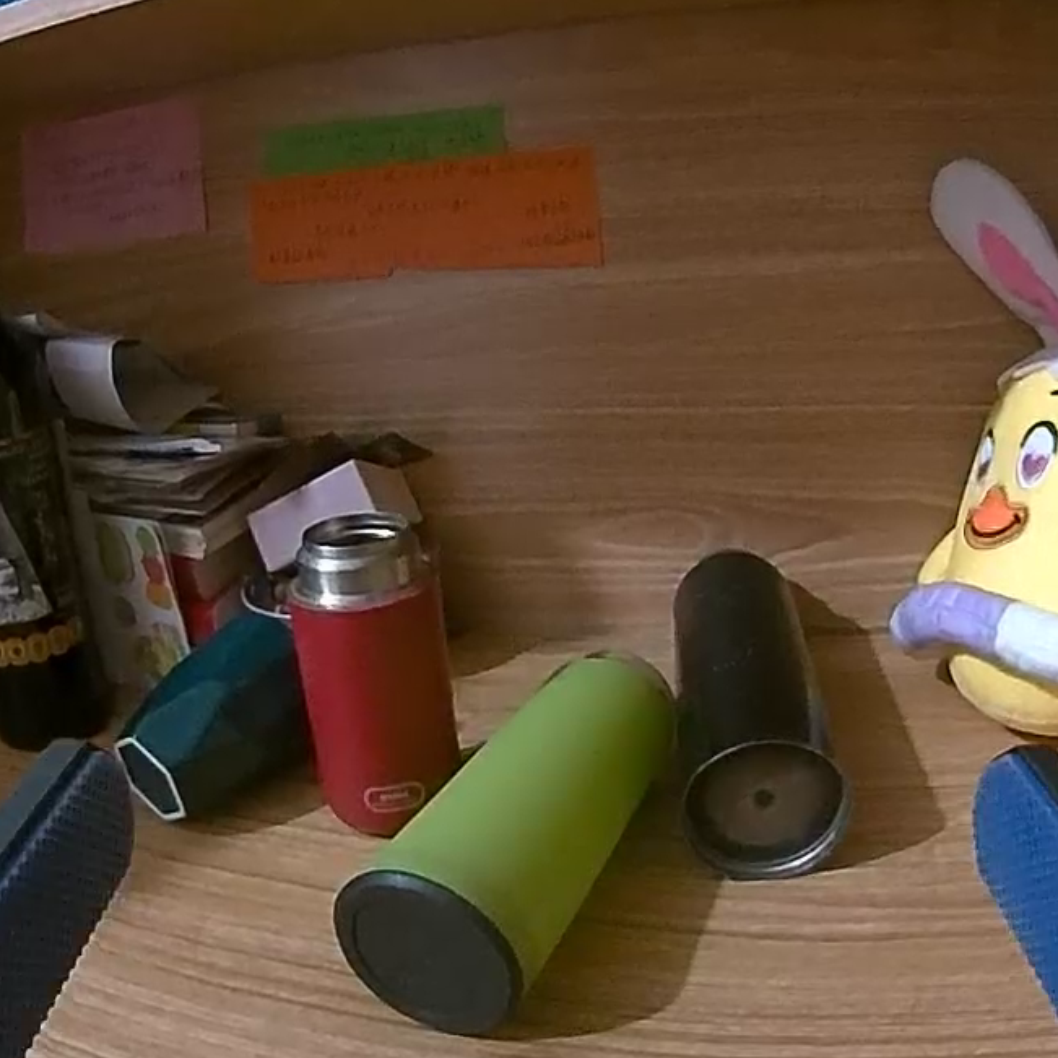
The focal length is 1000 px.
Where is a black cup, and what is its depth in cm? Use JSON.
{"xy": [754, 712], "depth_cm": 35.5}
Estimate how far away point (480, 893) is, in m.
0.271
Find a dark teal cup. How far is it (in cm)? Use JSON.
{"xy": [213, 712], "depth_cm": 39.8}
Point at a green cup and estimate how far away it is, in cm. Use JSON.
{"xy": [512, 837], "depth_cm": 29.7}
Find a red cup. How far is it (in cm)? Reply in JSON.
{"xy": [371, 678], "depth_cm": 37.2}
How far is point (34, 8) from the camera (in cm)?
32.4
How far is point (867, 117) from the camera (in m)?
0.470
